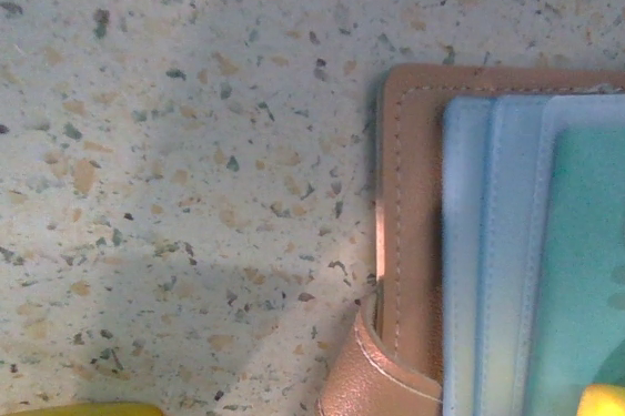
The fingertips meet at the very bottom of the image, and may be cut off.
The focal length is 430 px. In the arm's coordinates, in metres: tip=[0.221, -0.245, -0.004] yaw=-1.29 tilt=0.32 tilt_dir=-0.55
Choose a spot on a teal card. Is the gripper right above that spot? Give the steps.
Teal card: at (622, 272)
Where the gripper would land: (361, 407)
Error right in the image ≈ 0.050 m
Error up in the image ≈ 0.030 m
Image right, in the arm's axes = (cos(yaw), sin(yaw)) = (cos(-1.29), sin(-1.29)) = (0.277, -0.961)
Image up, in the arm's axes = (-sin(yaw), cos(yaw)) = (0.961, 0.277)
Move = error right × image right + error up × image up = 0.050 × (0.277, -0.961) + 0.030 × (0.961, 0.277) = (0.043, -0.040) m
New position = tip + move = (0.221, -0.245) + (0.043, -0.040) = (0.264, -0.285) m
Distance to move = √(0.043² + (-0.040)²) = 0.059 m
Lined up (within 0.02 m)? 0.059 ≥ 0.02, so no
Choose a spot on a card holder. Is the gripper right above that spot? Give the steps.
Card holder: at (405, 205)
Where the gripper would land: (361, 407)
Error right in the image ≈ 0.009 m
Error up in the image ≈ 0.043 m
Image right, in the arm's axes = (cos(yaw), sin(yaw)) = (cos(-1.29), sin(-1.29)) = (0.277, -0.961)
Image up, in the arm's axes = (-sin(yaw), cos(yaw)) = (0.961, 0.277)
Move = error right × image right + error up × image up = 0.009 × (0.277, -0.961) + 0.043 × (0.961, 0.277) = (0.044, 0.003) m
New position = tip + move = (0.221, -0.245) + (0.044, 0.003) = (0.265, -0.242) m
Distance to move = √(0.044² + 0.003²) = 0.044 m
Lined up (within 0.02 m)? 0.044 ≥ 0.02, so no
